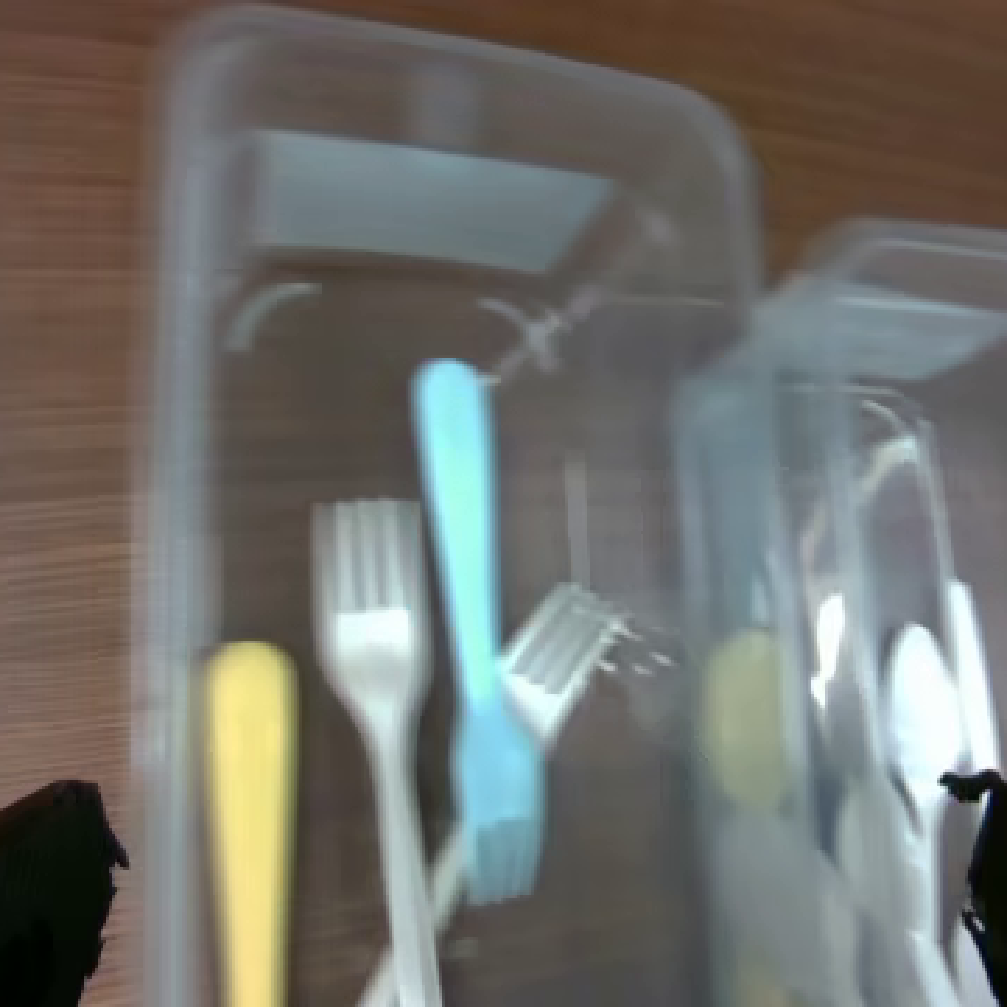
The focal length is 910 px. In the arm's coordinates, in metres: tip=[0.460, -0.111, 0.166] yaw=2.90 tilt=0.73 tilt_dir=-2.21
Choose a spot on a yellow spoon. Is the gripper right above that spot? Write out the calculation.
Yellow spoon: pixel (250, 714)
Going straight down, the gripper lands at: (338, 743)
Error right in the image ~ -0.026 m
Error up in the image ~ 0.008 m
Image right, in the arm's axes = (cos(yaw), sin(yaw)) = (cos(2.90), sin(2.90)) = (-0.971, 0.239)
Image up, in the arm's axes = (-sin(yaw), cos(yaw)) = (-0.239, -0.971)
Move = error right * image right + error up * image up = -0.026 * (-0.971, 0.239) + 0.008 * (-0.239, -0.971) = (0.023, -0.014) m
Goal = tip + move = (0.460, -0.111) + (0.023, -0.014) = (0.483, -0.125) m
Distance to move = sqrt(0.023**2 + (-0.014)**2) = 0.027 m
Lined up (within 0.02 m)? 0.027 >= 0.02, so no
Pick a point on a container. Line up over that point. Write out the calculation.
Container: pixel (448, 197)
Going straight down, the gripper lands at: (338, 743)
Error right in the image ~ 0.015 m
Error up in the image ~ 0.148 m
Image right, in the arm's axes = (cos(yaw), sin(yaw)) = (cos(2.90), sin(2.90)) = (-0.971, 0.239)
Image up, in the arm's axes = (-sin(yaw), cos(yaw)) = (-0.239, -0.971)
Move = error right * image right + error up * image up = 0.015 * (-0.971, 0.239) + 0.148 * (-0.239, -0.971) = (-0.050, -0.140) m
Goal = tip + move = (0.460, -0.111) + (-0.050, -0.140) = (0.410, -0.251) m
Distance to move = sqrt((-0.050)**2 + (-0.140)**2) = 0.149 m
Lined up before moving (within 0.02 m)? 0.149 >= 0.02, so no
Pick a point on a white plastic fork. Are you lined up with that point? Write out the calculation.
White plastic fork: pixel (555, 653)
Going straight down, the gripper lands at: (338, 743)
Error right in the image ~ 0.064 m
Error up in the image ~ 0.027 m
Image right, in the arm's axes = (cos(yaw), sin(yaw)) = (cos(2.90), sin(2.90)) = (-0.971, 0.239)
Image up, in the arm's axes = (-sin(yaw), cos(yaw)) = (-0.239, -0.971)
Move = error right * image right + error up * image up = 0.064 * (-0.971, 0.239) + 0.027 * (-0.239, -0.971) = (-0.069, -0.011) m
Goal = tip + move = (0.460, -0.111) + (-0.069, -0.011) = (0.391, -0.122) m
Distance to move = sqrt((-0.069)**2 + (-0.011)**2) = 0.070 m
Lined up (within 0.02 m)? 0.070 >= 0.02, so no
